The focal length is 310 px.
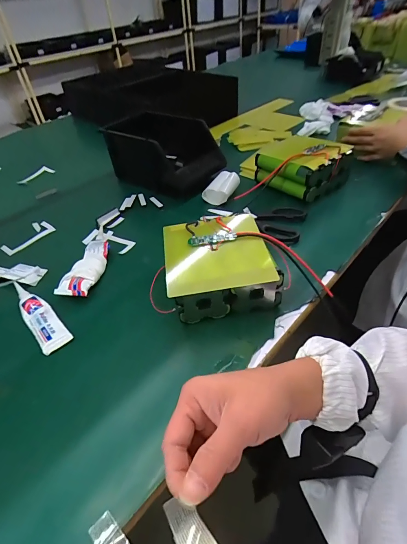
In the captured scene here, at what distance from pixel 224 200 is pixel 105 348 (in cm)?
36.4

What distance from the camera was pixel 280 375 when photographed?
266 mm

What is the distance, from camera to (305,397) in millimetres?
266

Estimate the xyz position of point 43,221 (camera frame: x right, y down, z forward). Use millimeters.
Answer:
(-321, -101, 631)

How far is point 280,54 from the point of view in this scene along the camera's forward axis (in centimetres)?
150.2

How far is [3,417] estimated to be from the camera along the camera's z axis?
1.152 ft

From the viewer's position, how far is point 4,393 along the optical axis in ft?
1.21

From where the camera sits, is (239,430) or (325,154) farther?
(325,154)

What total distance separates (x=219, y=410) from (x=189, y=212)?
450mm

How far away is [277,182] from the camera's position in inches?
25.01

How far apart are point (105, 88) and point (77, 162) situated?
407 mm

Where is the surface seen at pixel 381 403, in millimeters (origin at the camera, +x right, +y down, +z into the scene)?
(169, 124, 296)

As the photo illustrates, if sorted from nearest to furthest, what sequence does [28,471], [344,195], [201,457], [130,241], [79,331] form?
[201,457] → [28,471] → [79,331] → [130,241] → [344,195]

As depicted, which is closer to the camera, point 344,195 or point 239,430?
point 239,430

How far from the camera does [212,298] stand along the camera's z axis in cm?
39.5

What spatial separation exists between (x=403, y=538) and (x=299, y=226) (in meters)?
0.42

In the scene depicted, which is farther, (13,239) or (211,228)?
(13,239)

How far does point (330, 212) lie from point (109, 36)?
8.150 feet

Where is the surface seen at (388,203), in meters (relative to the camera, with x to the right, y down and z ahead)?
(0.366, -0.136, 0.621)

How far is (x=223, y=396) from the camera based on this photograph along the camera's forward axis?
24.1cm

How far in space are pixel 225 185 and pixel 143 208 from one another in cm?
17.3

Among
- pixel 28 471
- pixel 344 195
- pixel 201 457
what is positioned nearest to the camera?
pixel 201 457

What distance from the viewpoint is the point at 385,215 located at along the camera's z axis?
0.56m
